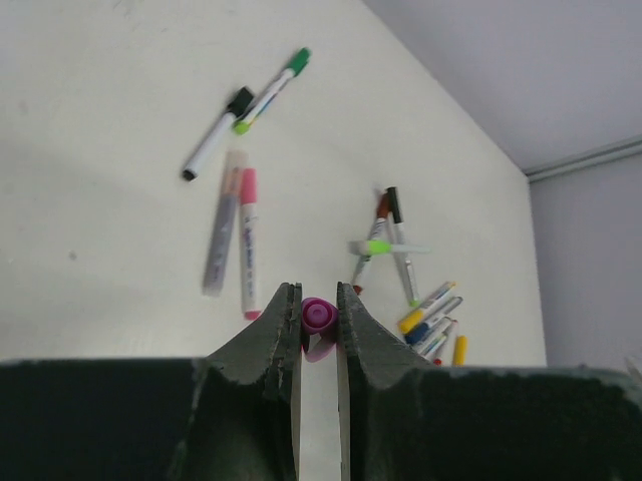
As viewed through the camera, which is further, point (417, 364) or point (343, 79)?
point (343, 79)

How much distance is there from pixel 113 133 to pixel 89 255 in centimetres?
8.3

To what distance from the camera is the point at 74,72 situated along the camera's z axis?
249mm

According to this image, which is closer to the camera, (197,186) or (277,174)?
(197,186)

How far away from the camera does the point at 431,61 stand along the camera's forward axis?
0.626m

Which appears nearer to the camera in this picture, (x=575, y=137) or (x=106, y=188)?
(x=106, y=188)

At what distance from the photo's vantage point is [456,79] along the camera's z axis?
662mm

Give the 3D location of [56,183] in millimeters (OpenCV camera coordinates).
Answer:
(-157, -36, 230)

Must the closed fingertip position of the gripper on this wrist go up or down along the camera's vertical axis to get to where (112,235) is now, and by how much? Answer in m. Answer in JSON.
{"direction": "up", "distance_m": 0.023}

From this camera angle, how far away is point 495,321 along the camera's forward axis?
2.024 feet

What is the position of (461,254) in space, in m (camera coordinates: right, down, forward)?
(0.208, 0.014, 0.581)

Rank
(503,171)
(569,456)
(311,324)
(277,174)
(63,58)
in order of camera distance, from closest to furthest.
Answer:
(569,456)
(311,324)
(63,58)
(277,174)
(503,171)

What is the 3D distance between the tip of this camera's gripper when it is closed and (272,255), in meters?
0.188

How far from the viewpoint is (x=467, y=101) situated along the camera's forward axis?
0.696 m

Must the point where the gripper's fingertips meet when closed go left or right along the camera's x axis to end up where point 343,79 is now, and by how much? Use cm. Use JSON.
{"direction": "right", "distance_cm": 2.6}

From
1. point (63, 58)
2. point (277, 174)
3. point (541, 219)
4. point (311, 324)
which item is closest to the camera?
point (311, 324)

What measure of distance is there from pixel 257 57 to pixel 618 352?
0.778 metres

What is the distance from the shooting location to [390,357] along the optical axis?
0.078 meters

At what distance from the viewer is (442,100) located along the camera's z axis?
0.640 meters

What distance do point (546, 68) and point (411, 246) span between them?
430 mm

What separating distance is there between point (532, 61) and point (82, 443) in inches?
29.64

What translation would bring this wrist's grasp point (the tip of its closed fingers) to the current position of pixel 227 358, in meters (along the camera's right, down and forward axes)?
(-0.019, 0.004, -0.072)

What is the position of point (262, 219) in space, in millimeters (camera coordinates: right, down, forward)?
(-50, -21, 333)

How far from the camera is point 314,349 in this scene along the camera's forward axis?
0.413ft

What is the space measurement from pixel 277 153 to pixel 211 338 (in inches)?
6.83

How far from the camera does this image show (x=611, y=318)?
0.725 m

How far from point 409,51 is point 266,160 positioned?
1.226 feet
